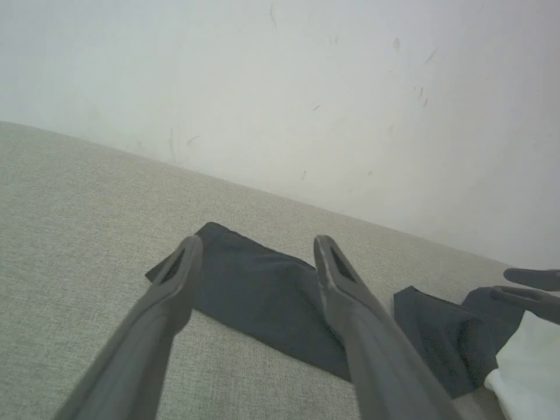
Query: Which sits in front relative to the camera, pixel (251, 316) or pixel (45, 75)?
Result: Pixel (251, 316) is closest.
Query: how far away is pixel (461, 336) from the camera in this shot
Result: 254 mm, roughly.
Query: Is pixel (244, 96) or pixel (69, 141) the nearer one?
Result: Pixel (69, 141) is in front.
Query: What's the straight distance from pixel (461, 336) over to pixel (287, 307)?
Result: The distance is about 156 mm.
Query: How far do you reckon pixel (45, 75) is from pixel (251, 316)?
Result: ~540 mm
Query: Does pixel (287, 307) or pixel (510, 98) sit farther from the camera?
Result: Farther: pixel (510, 98)
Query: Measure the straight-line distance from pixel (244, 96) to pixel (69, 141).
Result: Just about 275 mm.
